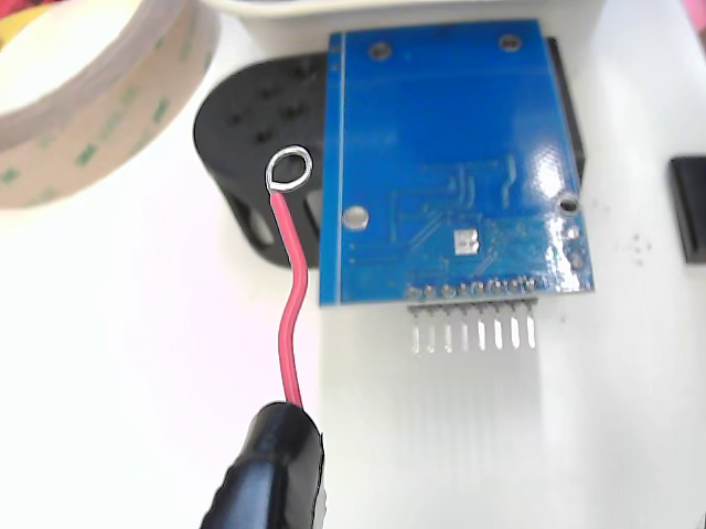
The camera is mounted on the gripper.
1. Taking depth into account, what's the distance between the glossy blue rectangular circuit board and the tape roll?
1) 0.040 meters 2) 0.068 meters 3) 0.195 meters 4) 0.115 meters
3) 0.195 meters
2. Any idea how wide the glossy blue rectangular circuit board is?
1) 0.148 meters 2) 0.052 meters 3) 0.087 meters 4) 0.030 meters
3) 0.087 meters
3. Find the distance between the glossy blue rectangular circuit board and the camera.
1) 0.258 meters 2) 0.081 meters 3) 0.145 meters
1) 0.258 meters
4. The tape roll is how far from the camera?
1) 0.060 meters 2) 0.344 meters 3) 0.192 meters 4) 0.108 meters
2) 0.344 meters
